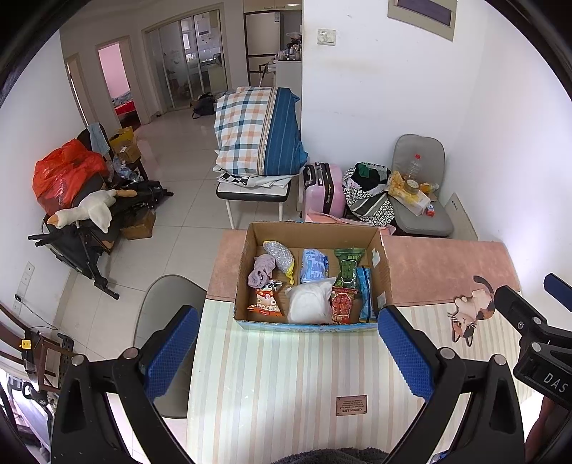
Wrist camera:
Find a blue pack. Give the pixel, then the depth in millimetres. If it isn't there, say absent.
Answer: <314, 269>, 554 millimetres
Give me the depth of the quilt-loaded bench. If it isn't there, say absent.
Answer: 1118 millimetres
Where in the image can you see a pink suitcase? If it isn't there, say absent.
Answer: <323, 188>
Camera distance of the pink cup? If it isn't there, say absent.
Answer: absent
